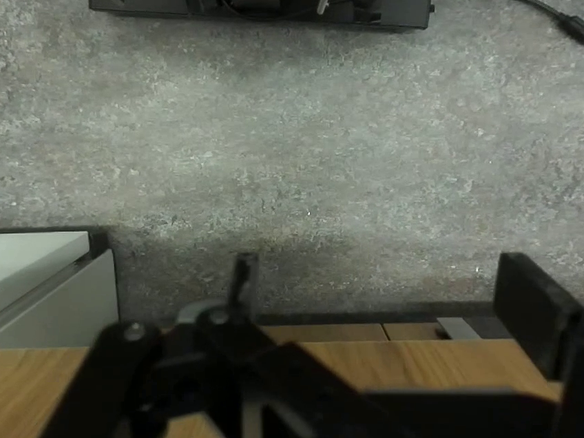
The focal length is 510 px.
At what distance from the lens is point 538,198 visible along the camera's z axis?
1032 millimetres

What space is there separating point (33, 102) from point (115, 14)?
9.70 inches

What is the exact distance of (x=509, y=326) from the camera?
0.156 meters

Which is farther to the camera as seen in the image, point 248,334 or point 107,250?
point 107,250

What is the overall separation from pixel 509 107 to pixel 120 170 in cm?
78.9

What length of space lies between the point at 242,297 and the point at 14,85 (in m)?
1.069

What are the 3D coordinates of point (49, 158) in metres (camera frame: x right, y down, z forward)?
(-0.499, -0.124, 1.028)

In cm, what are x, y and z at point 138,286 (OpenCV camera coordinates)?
(-32.7, 14.4, 106.8)

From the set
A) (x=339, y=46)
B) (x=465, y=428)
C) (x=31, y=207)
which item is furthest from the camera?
(x=31, y=207)

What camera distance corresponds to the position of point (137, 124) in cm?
100.9

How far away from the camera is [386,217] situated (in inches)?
40.70

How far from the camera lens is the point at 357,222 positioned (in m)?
1.036

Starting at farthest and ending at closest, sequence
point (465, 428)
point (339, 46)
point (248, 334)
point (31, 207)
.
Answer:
point (31, 207)
point (339, 46)
point (248, 334)
point (465, 428)

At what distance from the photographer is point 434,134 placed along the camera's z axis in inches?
39.61

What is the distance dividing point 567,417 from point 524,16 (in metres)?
1.065

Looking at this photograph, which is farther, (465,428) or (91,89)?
(91,89)

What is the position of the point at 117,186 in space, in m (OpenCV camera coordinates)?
(-0.361, -0.068, 1.033)

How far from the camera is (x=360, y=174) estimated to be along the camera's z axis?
101.9 centimetres

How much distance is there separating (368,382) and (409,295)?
2.605ft

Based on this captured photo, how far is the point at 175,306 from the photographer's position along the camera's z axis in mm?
1072

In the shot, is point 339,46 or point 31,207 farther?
point 31,207

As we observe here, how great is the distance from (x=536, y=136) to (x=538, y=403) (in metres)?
1.035

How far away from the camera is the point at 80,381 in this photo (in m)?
0.096
